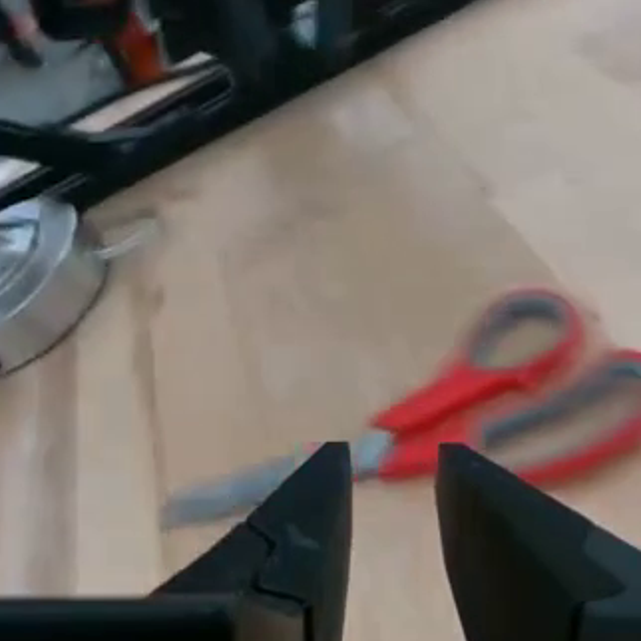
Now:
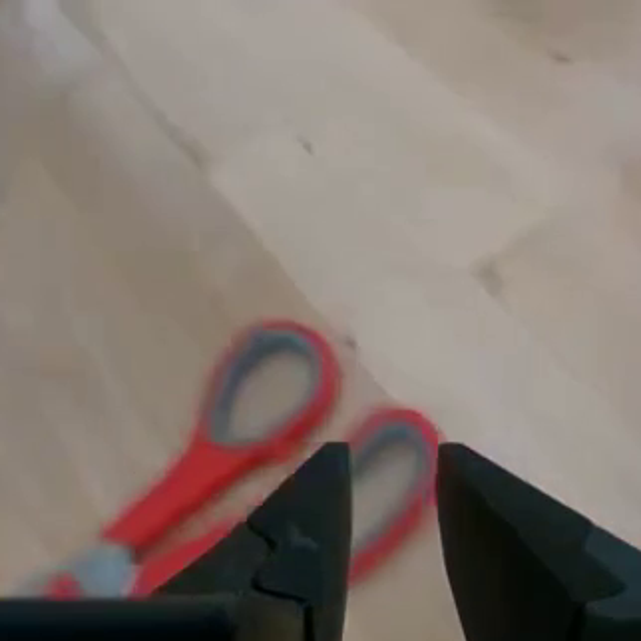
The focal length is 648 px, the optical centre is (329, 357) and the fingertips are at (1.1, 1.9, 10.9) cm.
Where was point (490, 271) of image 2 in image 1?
out of view
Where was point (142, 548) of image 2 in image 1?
[403, 435]
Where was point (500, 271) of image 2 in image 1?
out of view
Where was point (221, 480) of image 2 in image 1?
[473, 393]
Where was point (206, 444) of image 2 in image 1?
[462, 368]
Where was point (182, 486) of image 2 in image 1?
[439, 396]
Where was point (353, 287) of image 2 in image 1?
[603, 271]
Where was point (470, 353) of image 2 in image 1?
out of view
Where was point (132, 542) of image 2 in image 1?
[396, 430]
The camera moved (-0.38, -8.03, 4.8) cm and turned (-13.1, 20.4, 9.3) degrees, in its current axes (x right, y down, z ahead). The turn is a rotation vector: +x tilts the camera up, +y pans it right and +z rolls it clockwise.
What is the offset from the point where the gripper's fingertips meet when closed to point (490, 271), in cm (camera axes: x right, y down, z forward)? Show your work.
Same point in image 1: out of view, so can't triangulate
Depth by eye ≈ 20.9 cm
Right of the camera = (x − centre x) × depth / focal length = (490 − 329) × 20.9 / 648 = 5.2 cm
Down from the camera = (y − centre y) × depth / focal length = (271 − 357) × 20.9 / 648 = -2.8 cm
From the fingertips = (right, down, depth) − fingertips = (5.2, -2.8, 20.9) − (1.1, 1.9, 10.9) = (4.1, -4.7, 10.0) cm
Would closing now pinch that exact spot? no
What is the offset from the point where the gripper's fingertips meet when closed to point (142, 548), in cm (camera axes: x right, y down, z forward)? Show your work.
Same point in image 1: (403, 435)
Lens distortion: small
Corrected for the turn = (403, 435) rotated by (13.1, -20.4, -9.3) degrees = (168, 291)
Disparity in y = 291 − 548 = -257 px
Pixels from centre = 291 − 357 = -66 px
Depth = (focal length × move down − pixels from centre × move ahead) / disparity = (648 × (-8.03) − (-66) × 4.8) / (-257) = (-5203.44 − (-316.8)) / (-257) = -4886.64 / (-257) = 19.0 cm
Right of the camera = (x − centre x) × depth / focal length = (142 − 329) × 19.0 / 648 = -5.5 cm
Down from the camera = (y − centre y) × depth / focal length = (548 − 357) × 19.0 / 648 = 5.6 cm
From the fingertips = (right, down, depth) − fingertips = (-5.5, 5.6, 19.0) − (1.1, 1.9, 10.9) = (-6.6, 3.7, 8.1) cm
Would closing now pinch that exact spot? no
